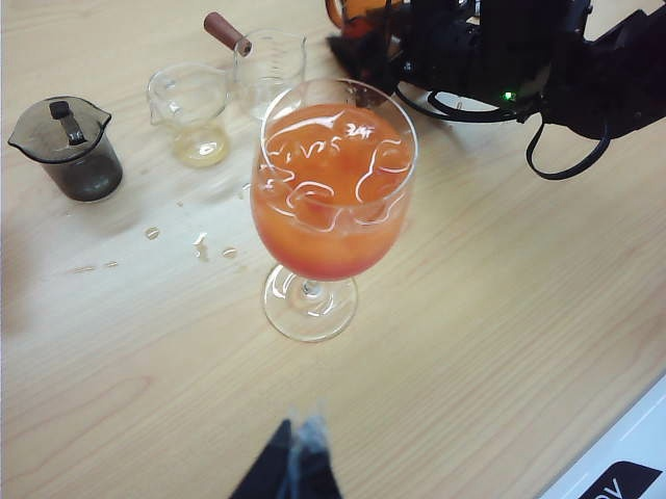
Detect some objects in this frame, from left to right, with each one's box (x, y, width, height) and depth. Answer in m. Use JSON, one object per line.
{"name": "small glass pitcher", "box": [8, 97, 115, 105], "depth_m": 0.374}
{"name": "small glass pitcher", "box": [147, 62, 82, 105], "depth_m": 0.430}
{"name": "wine glass", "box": [234, 29, 72, 91], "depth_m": 0.464}
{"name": "wine glass", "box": [251, 79, 166, 263], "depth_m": 0.201}

